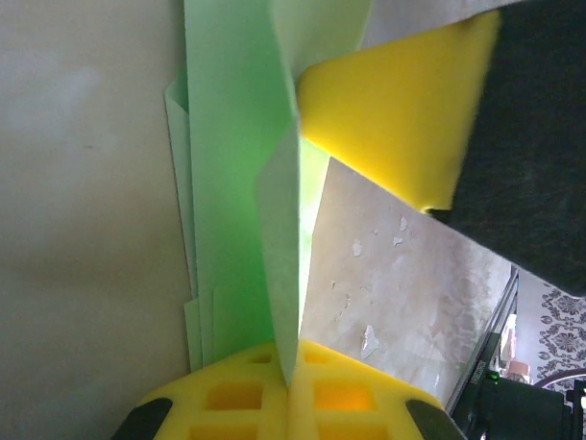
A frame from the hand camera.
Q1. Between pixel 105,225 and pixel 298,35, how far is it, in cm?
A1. 6.5 cm.

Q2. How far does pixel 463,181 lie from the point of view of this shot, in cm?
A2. 6.7 cm.

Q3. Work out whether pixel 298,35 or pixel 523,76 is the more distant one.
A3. Pixel 298,35.

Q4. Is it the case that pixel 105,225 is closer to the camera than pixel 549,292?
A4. Yes.

